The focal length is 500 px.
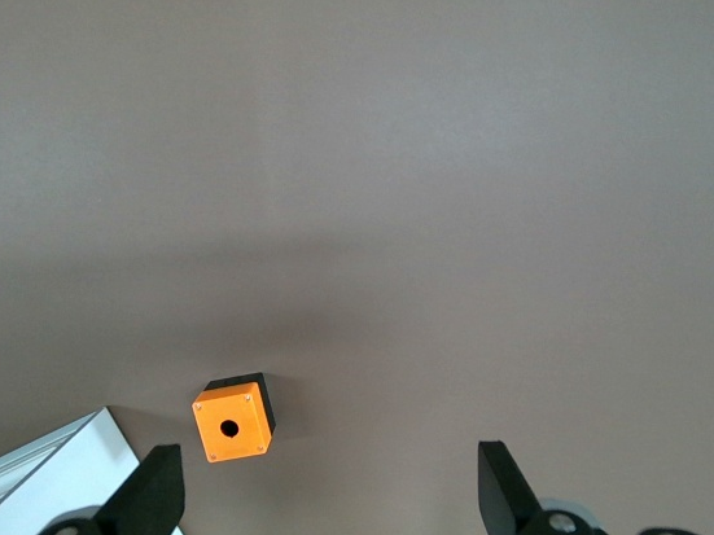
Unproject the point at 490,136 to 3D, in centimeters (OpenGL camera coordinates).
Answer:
(15.1, 14.8, -56.3)

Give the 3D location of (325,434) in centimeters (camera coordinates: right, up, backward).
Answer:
(-4.0, -21.4, -64.0)

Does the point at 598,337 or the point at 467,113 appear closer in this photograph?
the point at 467,113

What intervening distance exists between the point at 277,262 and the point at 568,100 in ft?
1.242

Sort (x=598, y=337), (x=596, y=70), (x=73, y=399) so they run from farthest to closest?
(x=73, y=399) → (x=598, y=337) → (x=596, y=70)

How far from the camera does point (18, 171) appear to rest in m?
0.592

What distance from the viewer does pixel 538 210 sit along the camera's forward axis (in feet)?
1.892

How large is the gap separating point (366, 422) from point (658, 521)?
0.409 m

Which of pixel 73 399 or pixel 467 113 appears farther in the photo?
pixel 73 399

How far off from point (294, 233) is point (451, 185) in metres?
0.191

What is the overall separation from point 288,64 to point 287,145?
8.9cm

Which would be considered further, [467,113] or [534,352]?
[534,352]

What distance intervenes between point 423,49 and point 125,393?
550 millimetres

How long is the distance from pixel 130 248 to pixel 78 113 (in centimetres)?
16.3

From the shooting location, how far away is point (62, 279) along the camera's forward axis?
61.4 centimetres

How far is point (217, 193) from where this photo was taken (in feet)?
1.928

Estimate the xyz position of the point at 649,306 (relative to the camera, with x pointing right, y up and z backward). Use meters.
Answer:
(0.351, -0.047, -0.592)

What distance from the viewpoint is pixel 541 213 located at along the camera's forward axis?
1.893ft

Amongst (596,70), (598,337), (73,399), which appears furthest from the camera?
(73,399)

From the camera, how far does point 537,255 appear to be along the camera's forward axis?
1.924 ft

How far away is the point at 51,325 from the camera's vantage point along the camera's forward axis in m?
0.625

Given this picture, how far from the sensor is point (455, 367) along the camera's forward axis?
616mm

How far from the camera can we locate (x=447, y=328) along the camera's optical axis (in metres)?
0.607
